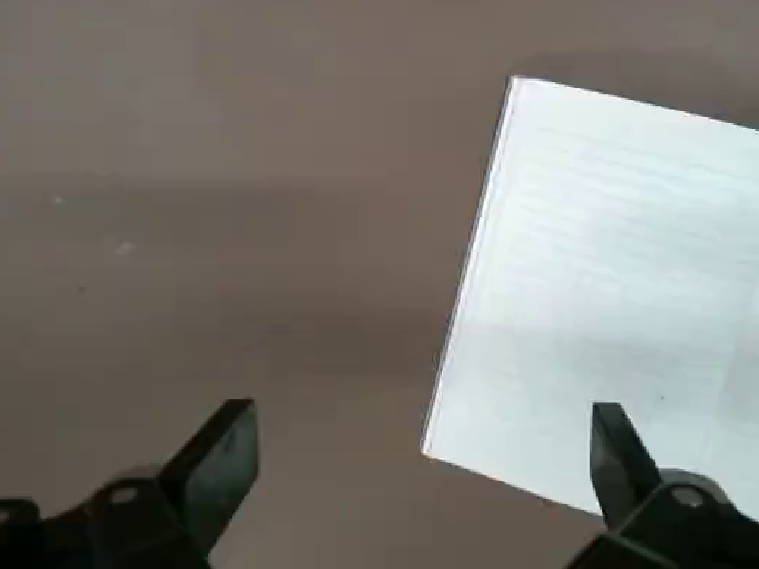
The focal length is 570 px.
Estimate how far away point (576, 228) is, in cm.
28.7
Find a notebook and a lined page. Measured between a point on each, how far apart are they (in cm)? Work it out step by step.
Notebook: at (714, 276), depth ≈ 28.5 cm
Lined page: at (626, 217), depth ≈ 28.4 cm
Gap across the image ≈ 5.4 cm
Depth gap = 28.5 - 28.4 = 0.1 cm
Total distance = √(gap across the image² + depth gap²) = √(5.4² + 0.1²) = 5.4 cm
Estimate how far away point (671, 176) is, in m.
0.279
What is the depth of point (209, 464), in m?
0.112
